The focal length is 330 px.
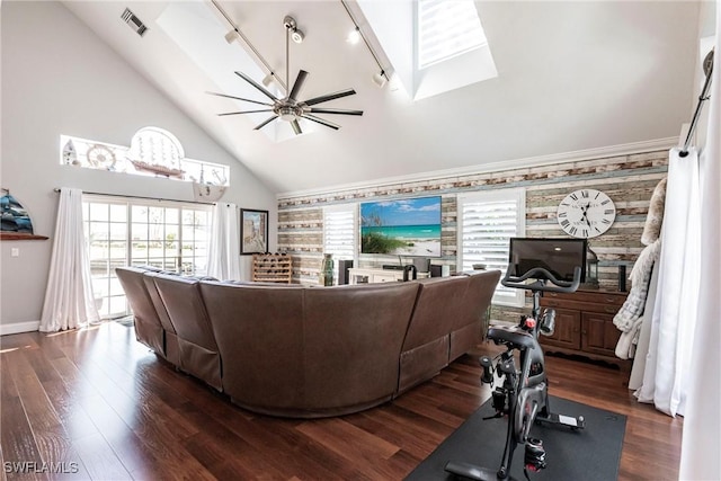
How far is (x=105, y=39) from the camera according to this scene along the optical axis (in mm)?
5488

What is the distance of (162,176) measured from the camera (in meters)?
6.23

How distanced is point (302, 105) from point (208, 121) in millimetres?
3617

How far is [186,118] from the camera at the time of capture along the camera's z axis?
6.50m

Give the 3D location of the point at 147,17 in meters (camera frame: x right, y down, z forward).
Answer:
(-3.09, -3.22, 4.78)

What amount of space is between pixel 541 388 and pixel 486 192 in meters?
3.45

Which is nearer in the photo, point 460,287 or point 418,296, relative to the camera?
point 418,296

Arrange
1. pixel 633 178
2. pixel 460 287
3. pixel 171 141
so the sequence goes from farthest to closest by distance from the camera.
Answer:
pixel 171 141 → pixel 633 178 → pixel 460 287

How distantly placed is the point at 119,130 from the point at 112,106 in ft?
1.27

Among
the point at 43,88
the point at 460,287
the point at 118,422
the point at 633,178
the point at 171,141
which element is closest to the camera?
the point at 118,422

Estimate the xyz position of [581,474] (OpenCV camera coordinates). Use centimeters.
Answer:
(129, 136, 192)

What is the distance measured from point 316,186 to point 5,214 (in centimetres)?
487

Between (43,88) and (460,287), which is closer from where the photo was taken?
(460,287)

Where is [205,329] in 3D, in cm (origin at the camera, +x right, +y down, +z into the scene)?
(-125, 72, 266)

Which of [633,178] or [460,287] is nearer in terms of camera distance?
[460,287]

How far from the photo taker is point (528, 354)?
195cm

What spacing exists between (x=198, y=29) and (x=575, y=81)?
5280 mm

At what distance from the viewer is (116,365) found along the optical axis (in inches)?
137

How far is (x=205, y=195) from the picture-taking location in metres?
6.78

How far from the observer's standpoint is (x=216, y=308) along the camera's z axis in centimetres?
242

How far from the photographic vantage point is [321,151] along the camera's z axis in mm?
6117

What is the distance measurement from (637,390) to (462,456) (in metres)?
2.04

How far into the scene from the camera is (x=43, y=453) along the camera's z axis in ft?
6.69
